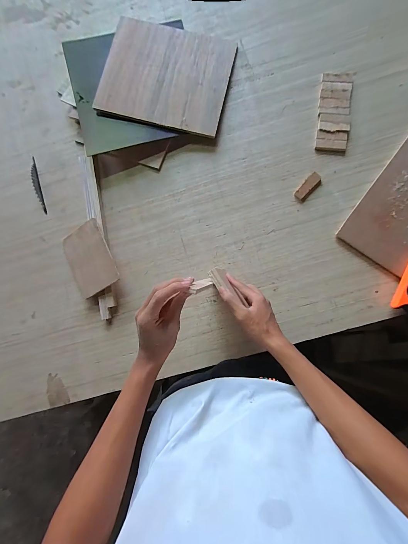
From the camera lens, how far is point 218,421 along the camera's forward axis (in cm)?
35.7

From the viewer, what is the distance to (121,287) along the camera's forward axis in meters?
0.579

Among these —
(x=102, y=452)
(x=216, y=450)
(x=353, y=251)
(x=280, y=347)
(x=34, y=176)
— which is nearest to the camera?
(x=216, y=450)

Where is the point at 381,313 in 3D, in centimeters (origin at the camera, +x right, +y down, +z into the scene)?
(37.4, 8.7, 52.7)

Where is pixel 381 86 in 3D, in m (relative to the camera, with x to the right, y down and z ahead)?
(0.410, -0.427, 0.576)

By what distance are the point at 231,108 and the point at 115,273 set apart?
48.1 cm

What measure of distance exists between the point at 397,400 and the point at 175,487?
1.127 meters

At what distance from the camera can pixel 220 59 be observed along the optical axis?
0.603 metres

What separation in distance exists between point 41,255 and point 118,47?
528 mm

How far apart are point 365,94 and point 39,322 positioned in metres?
0.924

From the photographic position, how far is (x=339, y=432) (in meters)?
0.345

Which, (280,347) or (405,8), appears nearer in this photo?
(280,347)

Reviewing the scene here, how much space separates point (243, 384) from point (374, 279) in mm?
373

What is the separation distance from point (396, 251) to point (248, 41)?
607 mm

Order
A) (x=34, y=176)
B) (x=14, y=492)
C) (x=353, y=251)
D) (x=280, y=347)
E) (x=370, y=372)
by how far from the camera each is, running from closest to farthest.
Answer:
(x=280, y=347) < (x=353, y=251) < (x=34, y=176) < (x=370, y=372) < (x=14, y=492)

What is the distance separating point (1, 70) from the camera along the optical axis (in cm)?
65.6

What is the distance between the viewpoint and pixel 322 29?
601 millimetres

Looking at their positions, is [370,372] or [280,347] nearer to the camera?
[280,347]

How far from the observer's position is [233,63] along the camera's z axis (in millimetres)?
607

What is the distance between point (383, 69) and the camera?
57.6 centimetres

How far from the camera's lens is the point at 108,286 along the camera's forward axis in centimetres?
57.6

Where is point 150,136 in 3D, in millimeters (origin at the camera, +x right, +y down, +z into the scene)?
(-124, -315, 583)

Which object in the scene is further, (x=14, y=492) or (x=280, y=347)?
(x=14, y=492)
